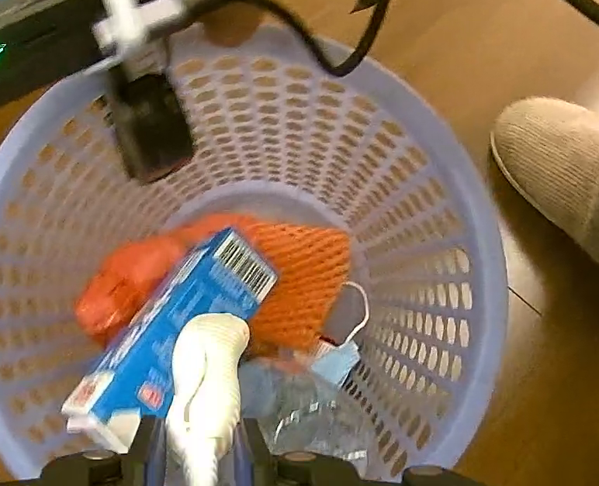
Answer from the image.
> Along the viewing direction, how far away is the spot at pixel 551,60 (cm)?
56.1 centimetres
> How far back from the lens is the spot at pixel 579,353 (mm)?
397 millimetres
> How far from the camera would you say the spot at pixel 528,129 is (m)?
0.469 metres
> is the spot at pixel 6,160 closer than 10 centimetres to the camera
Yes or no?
no
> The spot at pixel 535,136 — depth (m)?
0.462 metres
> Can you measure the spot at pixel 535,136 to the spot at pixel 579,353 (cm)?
18.1 centimetres
